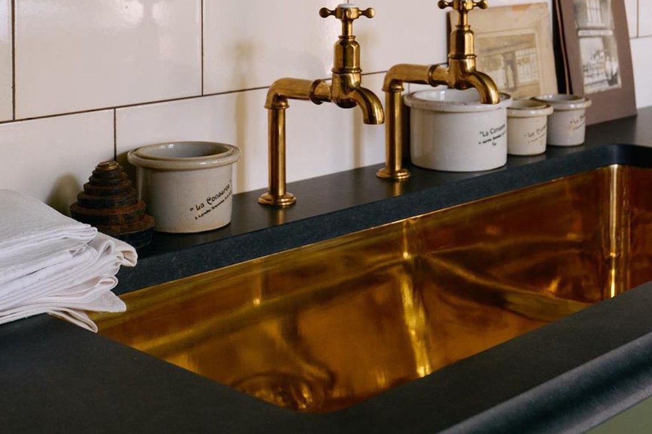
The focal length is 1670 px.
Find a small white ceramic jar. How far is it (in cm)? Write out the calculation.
Pixel: (186, 184)
Edge pixels: (130, 161), (232, 197)
Apparent size = sqrt((232 - 130)^2 + (197 - 161)^2) = 108 px
Physical size ≈ 12.4 cm
Distance = focal length * physical size / apparent size = 1670 * 12.4 / 108 = 191.7 cm
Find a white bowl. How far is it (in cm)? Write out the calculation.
Pixel: (457, 130)
Edge pixels: (410, 120), (505, 141)
Apparent size = sqrt((505 - 410)^2 + (141 - 120)^2) = 97 px
Physical size ≈ 13.0 cm
Distance = focal length * physical size / apparent size = 1670 * 13.0 / 97 = 223.8 cm
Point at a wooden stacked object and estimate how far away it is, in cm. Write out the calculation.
Pixel: (114, 206)
Edge pixels: (89, 176), (146, 243)
Apparent size = sqrt((146 - 89)^2 + (243 - 176)^2) = 88 px
Physical size ≈ 9.8 cm
Distance = focal length * physical size / apparent size = 1670 * 9.8 / 88 = 186.0 cm
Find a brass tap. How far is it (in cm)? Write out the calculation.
Pixel: (318, 94)
Edge pixels: (258, 201), (372, 9)
Apparent size = sqrt((372 - 258)^2 + (201 - 9)^2) = 223 px
Physical size ≈ 27.1 cm
Distance = focal length * physical size / apparent size = 1670 * 27.1 / 223 = 202.9 cm
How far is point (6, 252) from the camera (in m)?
1.64
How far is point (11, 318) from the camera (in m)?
1.64
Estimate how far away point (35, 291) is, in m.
1.65
